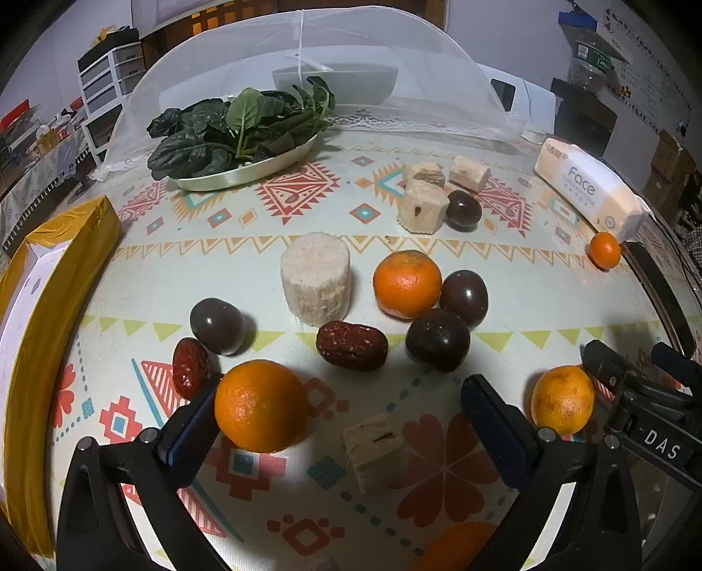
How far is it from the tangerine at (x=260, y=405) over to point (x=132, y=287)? 14.9 centimetres
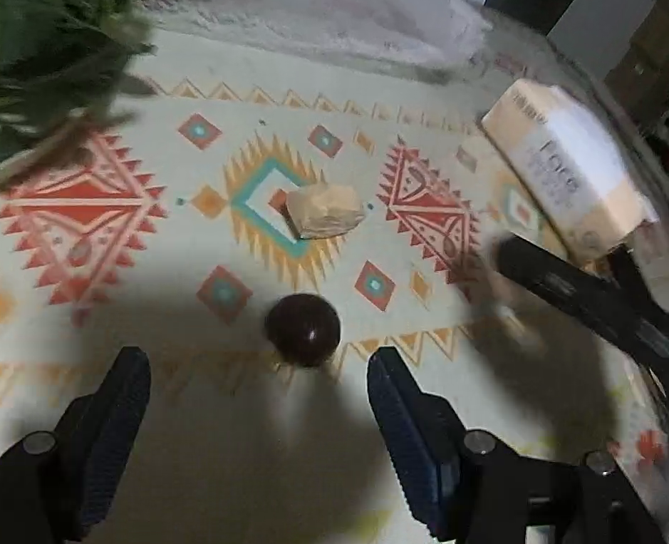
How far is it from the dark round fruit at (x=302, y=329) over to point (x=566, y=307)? 10.3 centimetres
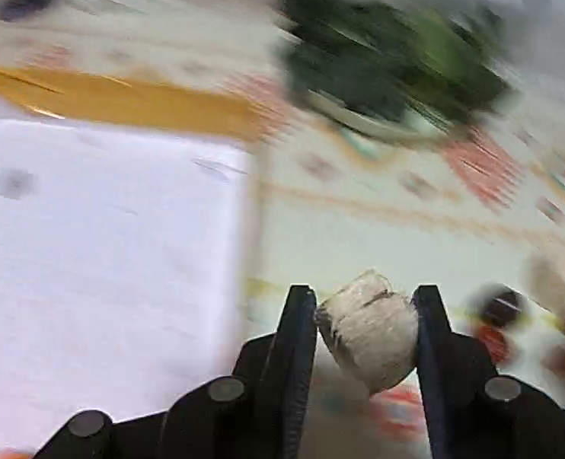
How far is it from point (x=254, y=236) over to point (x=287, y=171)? 5.8 centimetres
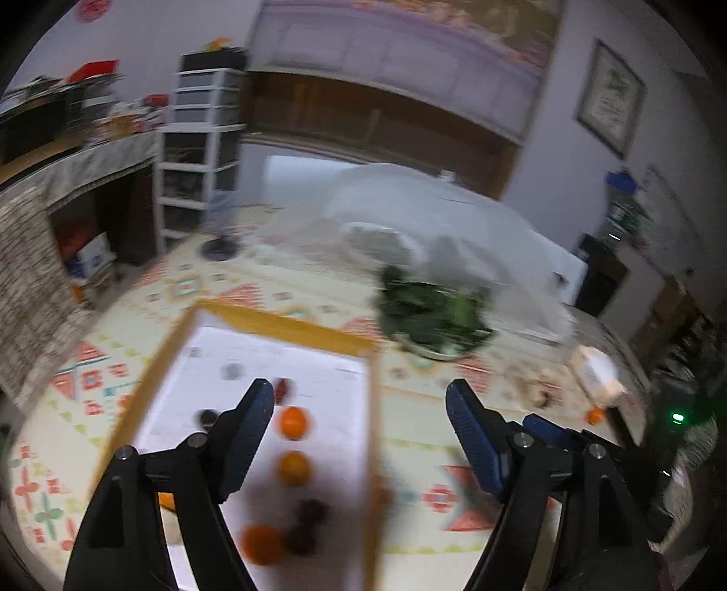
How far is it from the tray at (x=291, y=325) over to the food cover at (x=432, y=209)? 40.8 centimetres
